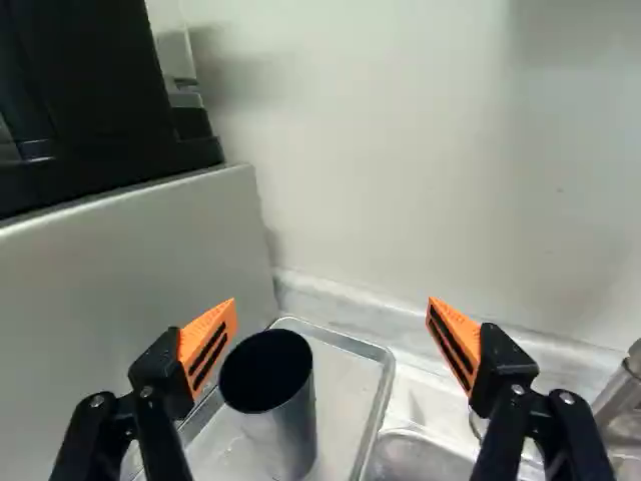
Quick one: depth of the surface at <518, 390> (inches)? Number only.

4.0

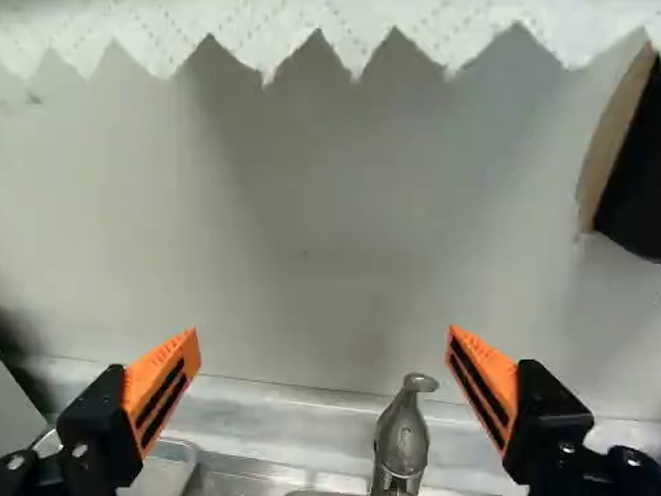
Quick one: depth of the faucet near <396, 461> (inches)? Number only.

10.3

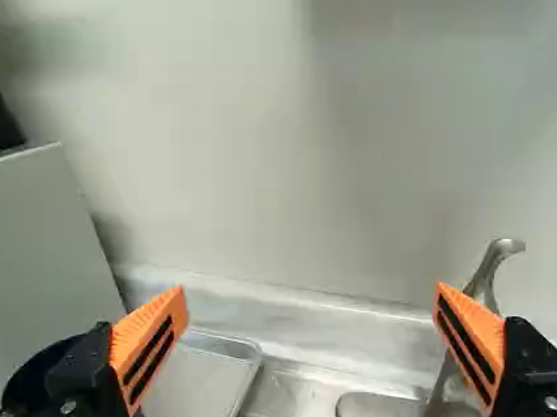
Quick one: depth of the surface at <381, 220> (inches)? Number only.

15.1

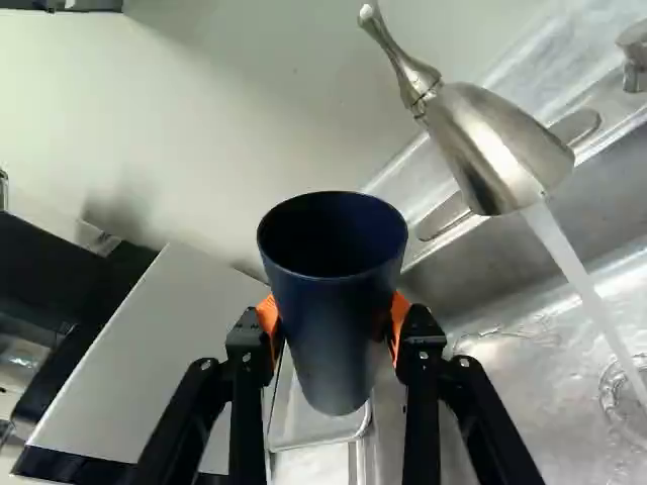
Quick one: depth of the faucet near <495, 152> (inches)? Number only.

4.9

